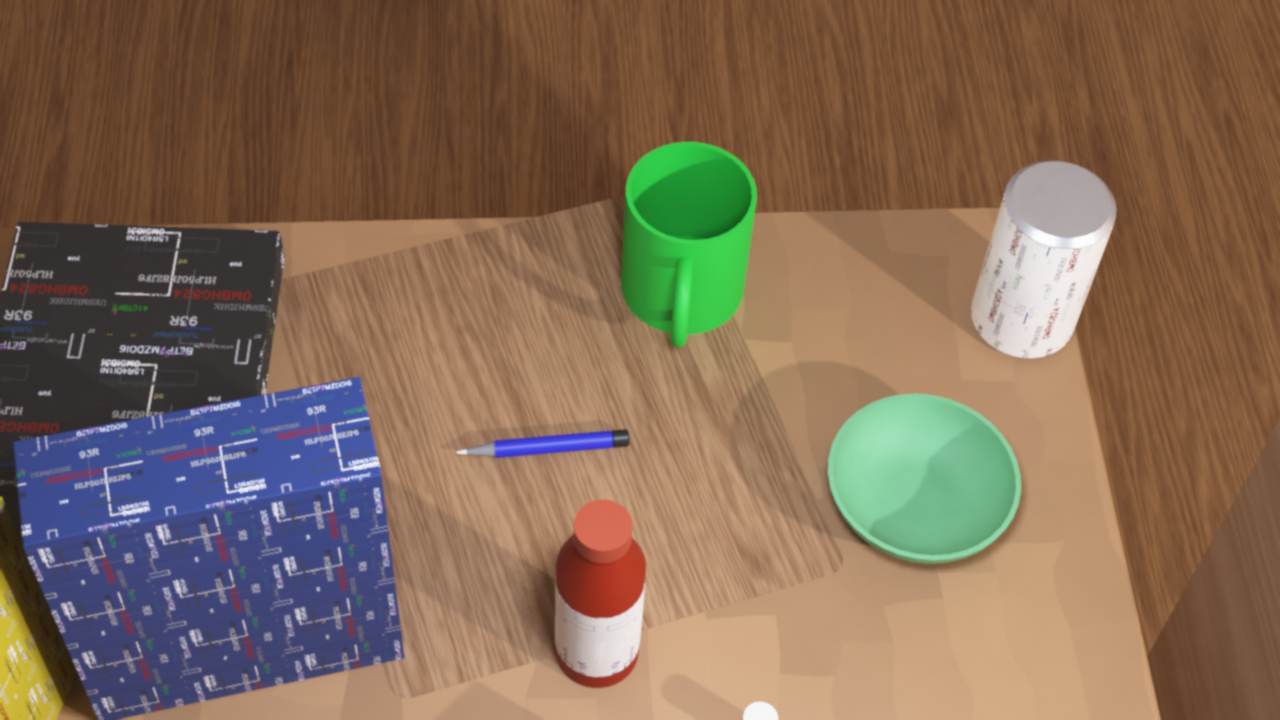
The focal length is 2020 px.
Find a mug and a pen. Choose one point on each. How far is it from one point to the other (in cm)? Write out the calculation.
Mug: at (687, 210), depth: about 129.2 cm
Pen: at (551, 444), depth: about 121.3 cm
Gap in the image plane: about 16.8 cm
Depth gap = 129.2 - 121.3 = 7.9 cm
Straight-line distance = sqrt(gap in the image plane^2 + depth gap^2) = sqrt(16.8^2 + 7.9^2) = 18.6 cm
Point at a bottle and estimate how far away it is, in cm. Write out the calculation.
Location: (599, 597)
Opposite edges: (556, 592), (643, 595)
Span in the image = sqrt((643 - 556)^2 + (595 - 592)^2) = 87 px
Real span: about 4.6 cm
Depth = focal length * real span / span in the image = 2020 * 4.6 / 87 = 106.8 cm
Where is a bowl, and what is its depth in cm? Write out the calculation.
Location: (924, 478)
Opposite edges: (829, 479), (1020, 479)
Span in the image = 1020 - 829 = 191 px
Real span: about 11.2 cm
Depth = focal length * real span / span in the image = 2020 * 11.2 / 191 = 118.5 cm
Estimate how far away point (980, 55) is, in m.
2.699
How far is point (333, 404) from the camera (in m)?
0.996
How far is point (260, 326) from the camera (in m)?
1.232
